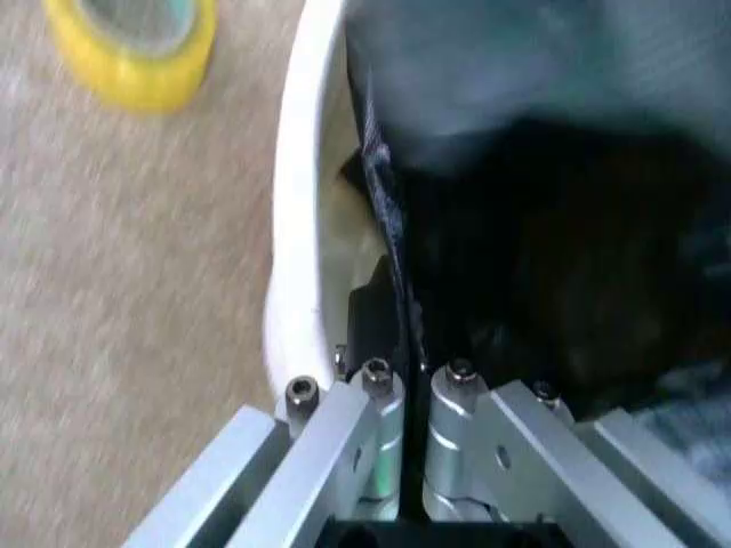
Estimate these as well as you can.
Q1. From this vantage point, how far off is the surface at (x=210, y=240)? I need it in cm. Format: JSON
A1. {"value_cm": 34.2}

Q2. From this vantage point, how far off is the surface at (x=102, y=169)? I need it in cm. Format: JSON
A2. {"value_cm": 30.4}

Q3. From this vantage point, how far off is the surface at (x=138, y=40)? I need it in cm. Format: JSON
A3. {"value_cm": 30.2}

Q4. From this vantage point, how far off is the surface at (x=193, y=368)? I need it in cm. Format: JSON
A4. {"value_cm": 31.5}

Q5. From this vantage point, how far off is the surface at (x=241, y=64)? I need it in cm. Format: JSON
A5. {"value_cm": 38.9}

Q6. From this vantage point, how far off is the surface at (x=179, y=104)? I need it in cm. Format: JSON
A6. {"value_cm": 34.2}

